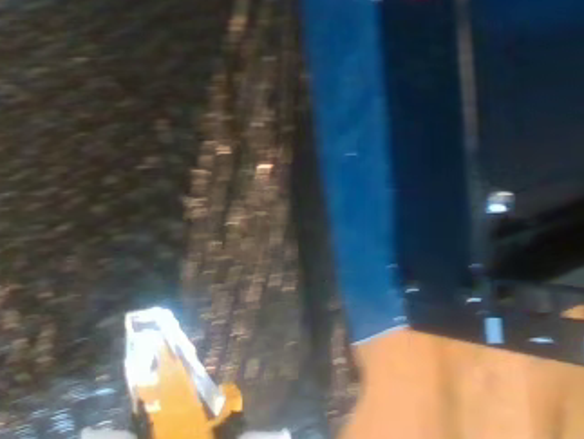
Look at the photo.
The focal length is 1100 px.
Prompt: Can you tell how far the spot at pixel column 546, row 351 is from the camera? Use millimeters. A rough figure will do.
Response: 430 mm

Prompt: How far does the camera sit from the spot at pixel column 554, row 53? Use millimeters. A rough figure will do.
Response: 534 mm

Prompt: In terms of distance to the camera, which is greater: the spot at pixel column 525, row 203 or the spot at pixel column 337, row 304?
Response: the spot at pixel column 525, row 203

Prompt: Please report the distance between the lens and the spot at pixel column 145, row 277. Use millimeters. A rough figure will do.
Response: 330 mm

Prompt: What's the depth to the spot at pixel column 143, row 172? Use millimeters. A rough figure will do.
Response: 331 mm

